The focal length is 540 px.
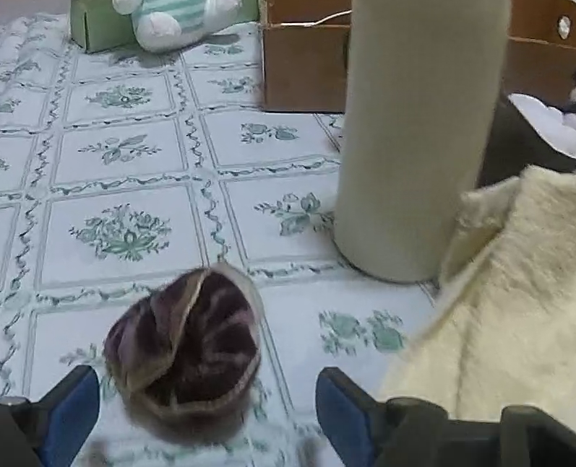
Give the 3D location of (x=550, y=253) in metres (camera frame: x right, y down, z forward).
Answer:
(0.116, 0.008, 0.218)

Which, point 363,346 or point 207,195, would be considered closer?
point 363,346

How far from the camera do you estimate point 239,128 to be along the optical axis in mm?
357

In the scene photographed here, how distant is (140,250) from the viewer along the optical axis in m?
0.257

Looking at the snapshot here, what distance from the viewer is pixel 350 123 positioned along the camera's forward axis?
23.1 centimetres

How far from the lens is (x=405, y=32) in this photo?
188mm

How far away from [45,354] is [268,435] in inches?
3.84

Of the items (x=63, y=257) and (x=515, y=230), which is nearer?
(x=515, y=230)

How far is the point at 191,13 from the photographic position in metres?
0.460

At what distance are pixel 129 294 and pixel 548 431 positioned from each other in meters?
0.192

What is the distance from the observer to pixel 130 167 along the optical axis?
315mm

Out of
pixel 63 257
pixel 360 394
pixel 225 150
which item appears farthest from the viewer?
pixel 225 150

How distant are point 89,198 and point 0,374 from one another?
0.124m

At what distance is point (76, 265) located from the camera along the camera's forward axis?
0.244 metres

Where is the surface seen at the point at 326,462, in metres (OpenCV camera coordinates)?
(0.015, 0.079, 0.176)

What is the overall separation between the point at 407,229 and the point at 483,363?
6.9cm

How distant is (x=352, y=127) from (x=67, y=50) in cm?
37.2

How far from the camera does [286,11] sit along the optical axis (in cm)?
53.0

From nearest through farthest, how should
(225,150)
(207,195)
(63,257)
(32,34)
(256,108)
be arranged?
1. (63,257)
2. (207,195)
3. (225,150)
4. (256,108)
5. (32,34)

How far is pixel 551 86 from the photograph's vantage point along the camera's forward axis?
36.4cm

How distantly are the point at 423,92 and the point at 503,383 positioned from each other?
0.116m

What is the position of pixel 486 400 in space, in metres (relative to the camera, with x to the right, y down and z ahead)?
(0.077, 0.062, 0.188)

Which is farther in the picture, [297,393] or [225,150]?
[225,150]
